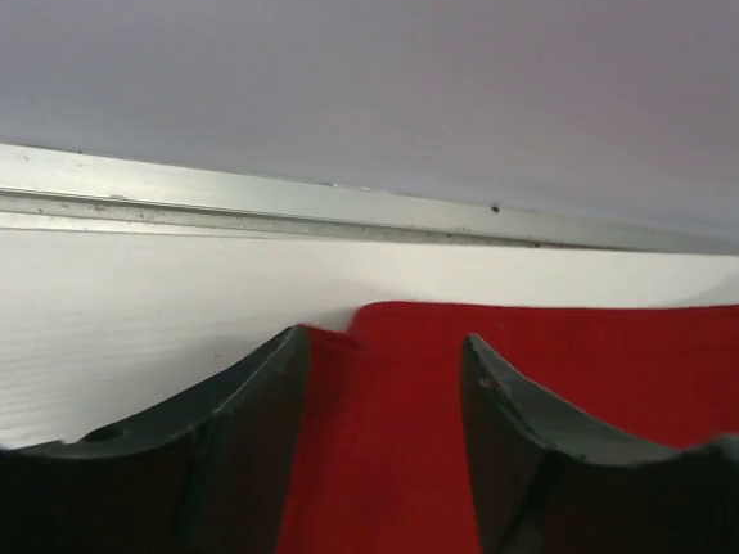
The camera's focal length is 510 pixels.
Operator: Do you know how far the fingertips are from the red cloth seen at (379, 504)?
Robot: about 119 mm
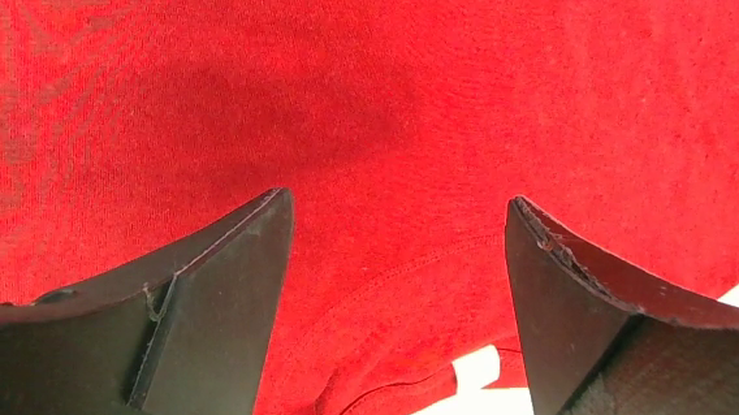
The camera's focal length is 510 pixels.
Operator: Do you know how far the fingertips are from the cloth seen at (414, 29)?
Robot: about 70 mm
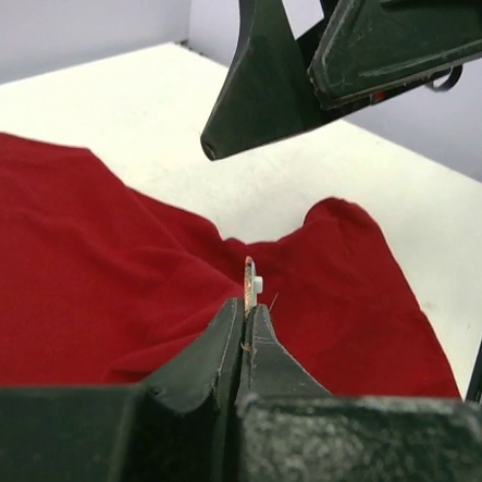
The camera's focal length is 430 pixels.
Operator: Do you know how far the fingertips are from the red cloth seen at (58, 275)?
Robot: about 287 mm
